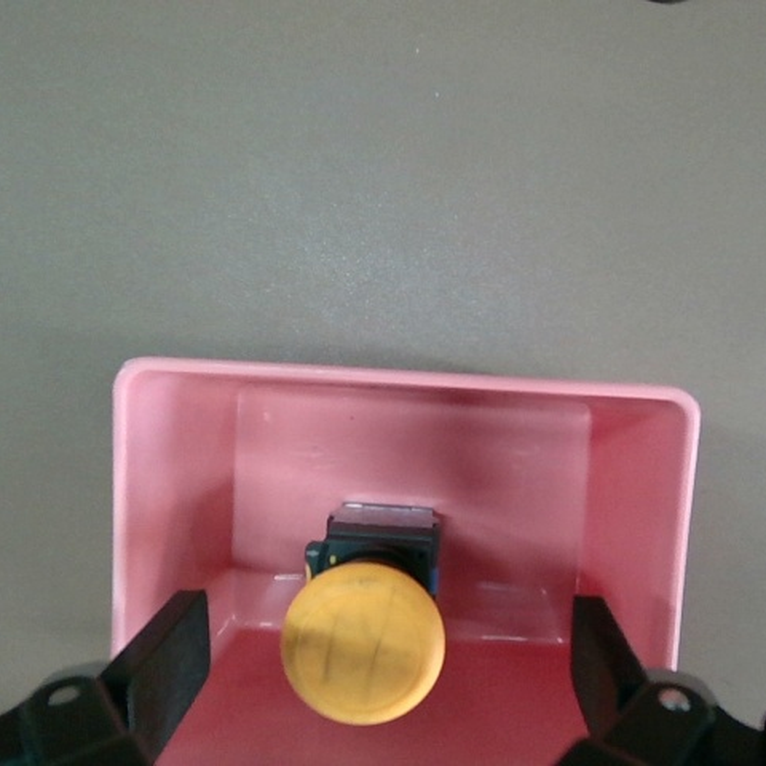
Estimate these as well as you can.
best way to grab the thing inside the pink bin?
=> Close the jaws on opposite sides of its body and lift straight up, keeping clear of the bin walls.
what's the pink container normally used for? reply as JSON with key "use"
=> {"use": "holding or storing small items"}
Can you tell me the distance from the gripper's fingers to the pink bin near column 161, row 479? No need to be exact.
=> Close to 3 inches.
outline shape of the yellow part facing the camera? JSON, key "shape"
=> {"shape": "circle"}
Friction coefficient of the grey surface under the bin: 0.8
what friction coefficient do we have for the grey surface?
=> 0.8
